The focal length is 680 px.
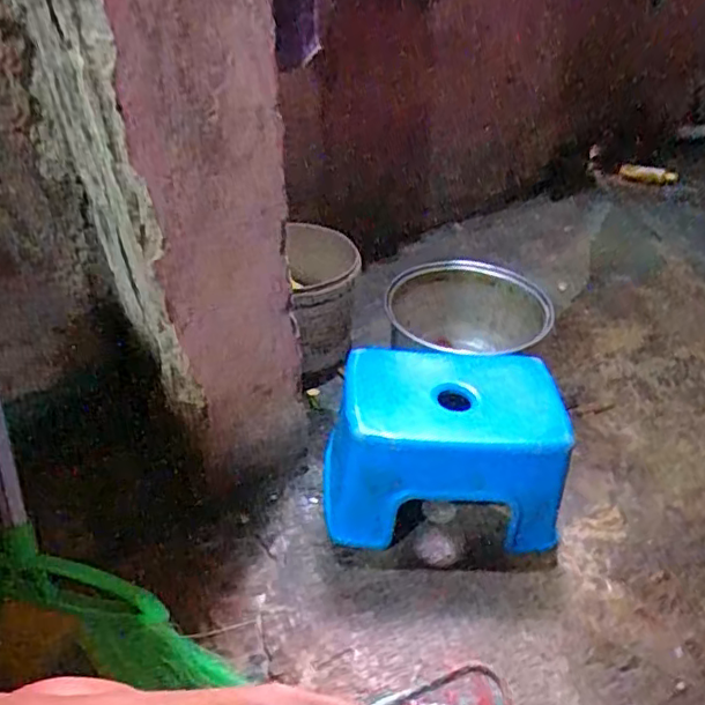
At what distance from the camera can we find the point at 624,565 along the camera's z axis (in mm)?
804

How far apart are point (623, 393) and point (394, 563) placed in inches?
20.23

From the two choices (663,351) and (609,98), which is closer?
(663,351)

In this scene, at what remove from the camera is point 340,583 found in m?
0.764

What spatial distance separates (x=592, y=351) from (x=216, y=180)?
792 millimetres

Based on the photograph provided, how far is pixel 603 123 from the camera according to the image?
5.203ft

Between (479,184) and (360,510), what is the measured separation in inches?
26.77

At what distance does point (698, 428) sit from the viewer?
1.022 meters

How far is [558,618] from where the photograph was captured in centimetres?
74.1

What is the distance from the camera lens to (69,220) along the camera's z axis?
0.773m

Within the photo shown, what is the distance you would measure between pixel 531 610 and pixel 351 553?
0.216m

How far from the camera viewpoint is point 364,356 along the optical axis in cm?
80.8

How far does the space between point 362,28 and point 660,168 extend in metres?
1.382

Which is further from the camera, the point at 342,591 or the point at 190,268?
the point at 342,591

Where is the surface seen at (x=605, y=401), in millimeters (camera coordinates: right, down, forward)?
(400, 78, 1062)

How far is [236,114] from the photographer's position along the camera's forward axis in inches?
22.93

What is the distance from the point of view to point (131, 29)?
1.574ft

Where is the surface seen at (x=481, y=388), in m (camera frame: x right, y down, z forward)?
(0.156, 0.045, 0.817)

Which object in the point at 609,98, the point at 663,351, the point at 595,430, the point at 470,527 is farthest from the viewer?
the point at 609,98

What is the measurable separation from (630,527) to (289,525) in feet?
1.440

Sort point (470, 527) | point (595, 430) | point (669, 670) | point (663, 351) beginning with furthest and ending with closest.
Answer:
1. point (663, 351)
2. point (595, 430)
3. point (470, 527)
4. point (669, 670)

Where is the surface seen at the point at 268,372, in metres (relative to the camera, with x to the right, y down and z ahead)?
(-0.095, 0.024, 0.769)
